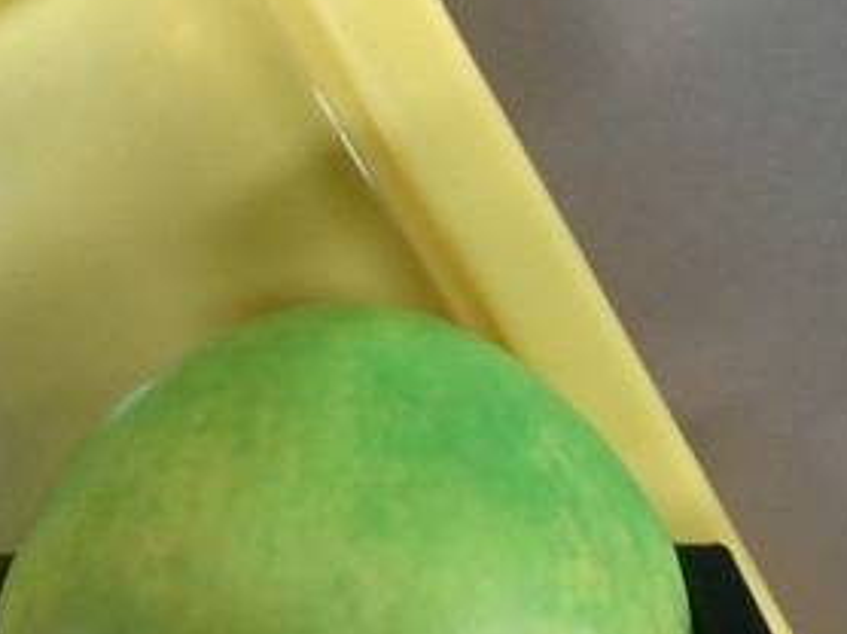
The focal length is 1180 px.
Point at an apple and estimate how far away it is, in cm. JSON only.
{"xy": [342, 611], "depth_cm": 10.9}
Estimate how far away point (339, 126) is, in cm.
17.4
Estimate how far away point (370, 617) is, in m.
0.109
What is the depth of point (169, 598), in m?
0.111
